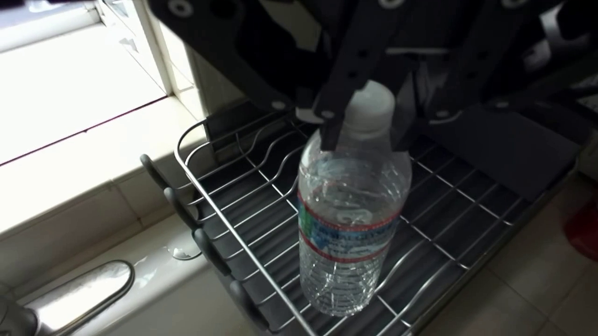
| depth at the spot at (288, 161) | 48.3cm |
